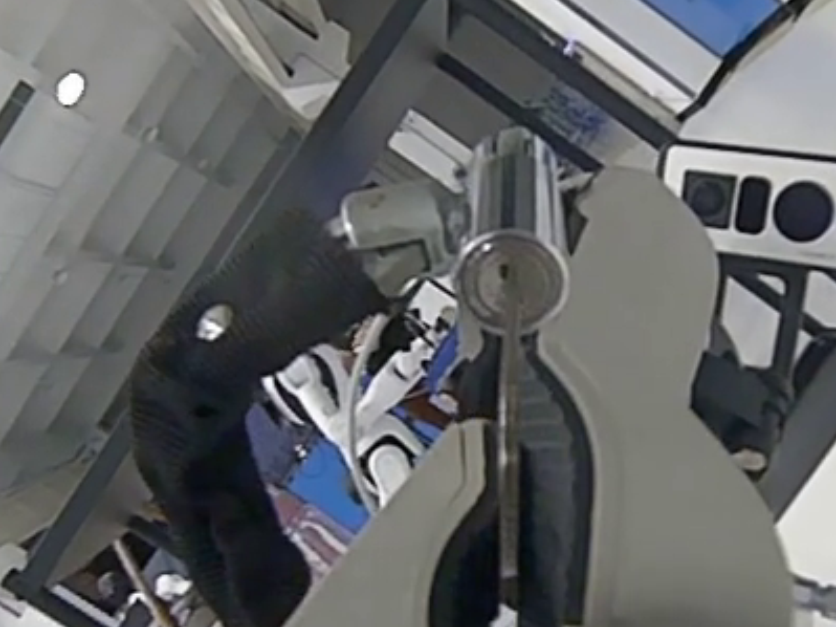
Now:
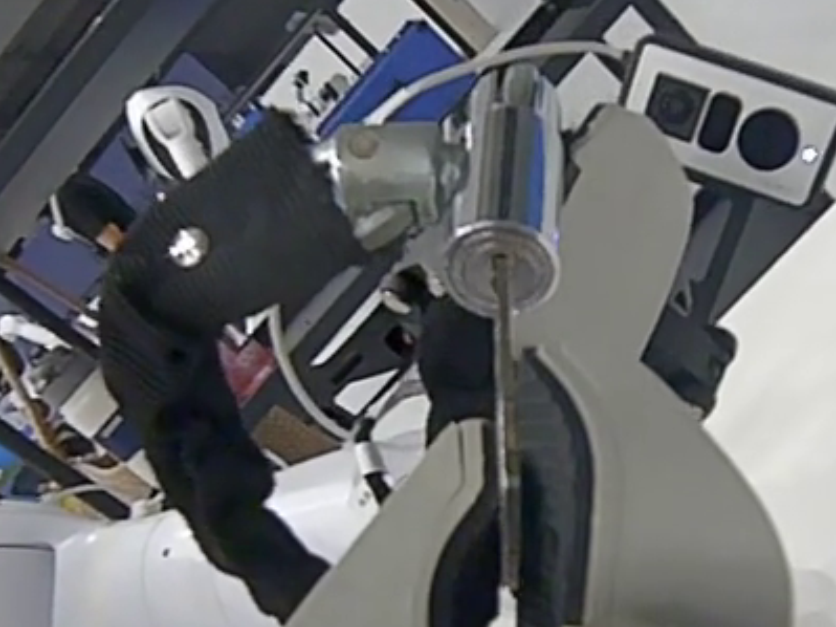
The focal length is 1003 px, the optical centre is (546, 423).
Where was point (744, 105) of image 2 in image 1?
[773, 184]
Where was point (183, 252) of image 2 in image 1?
[209, 329]
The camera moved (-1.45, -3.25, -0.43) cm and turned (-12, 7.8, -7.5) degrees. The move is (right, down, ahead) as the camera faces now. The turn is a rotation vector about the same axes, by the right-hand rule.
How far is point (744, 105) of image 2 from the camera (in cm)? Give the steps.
Same point in image 1: (773, 184)
Lens distortion: small
Without the rotation = (773, 184) rotated by (12, -7.8, 7.5) degrees = (689, -19)
Disparity in y = -19 − 105 = -124 px
Pixels from centre = -19 − 423 = -442 px
Depth = (focal length × move down − pixels from centre × move ahead) ÷ disparity = (1003 × (-3.25) − (-442) × (-0.43)) ÷ (-124) = (-3259.75 − 190.06) ÷ (-124) = -3449.81 ÷ (-124) = 27.8 cm
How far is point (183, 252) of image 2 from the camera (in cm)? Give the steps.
Same point in image 1: (209, 329)
Lens distortion: small
Without the rotation = (209, 329) rotated by (12, -7.8, 7.5) degrees = (59, 39)
Disparity in y = 39 − 252 = -213 px
Pixels from centre = 39 − 423 = -384 px
Depth = (focal length × move down − pixels from centre × move ahead) ÷ disparity = (1003 × (-3.25) − (-384) × (-0.43)) ÷ (-213) = (-3259.75 − 165.12) ÷ (-213) = -3424.87 ÷ (-213) = 16.1 cm
